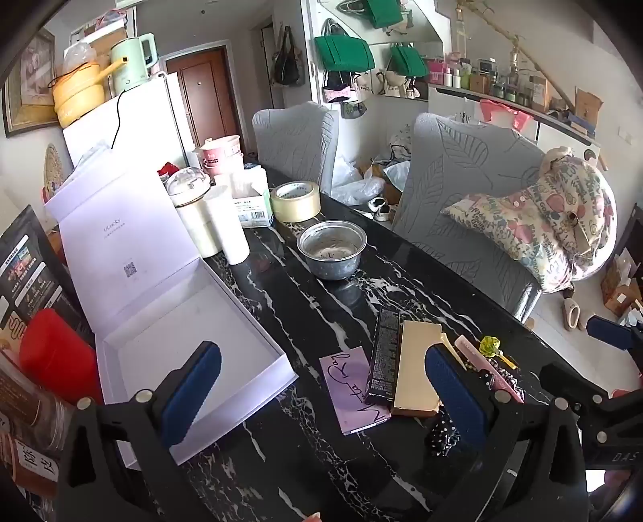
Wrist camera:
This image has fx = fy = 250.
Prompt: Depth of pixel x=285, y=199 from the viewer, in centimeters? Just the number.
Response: 46.7

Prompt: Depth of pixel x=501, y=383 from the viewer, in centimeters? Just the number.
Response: 18.3

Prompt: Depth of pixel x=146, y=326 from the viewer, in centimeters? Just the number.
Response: 31.8

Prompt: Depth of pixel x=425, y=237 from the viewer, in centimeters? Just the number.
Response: 53.9

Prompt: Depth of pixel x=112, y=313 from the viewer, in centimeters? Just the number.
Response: 26.7

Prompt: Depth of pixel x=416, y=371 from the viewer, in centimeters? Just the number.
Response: 21.5

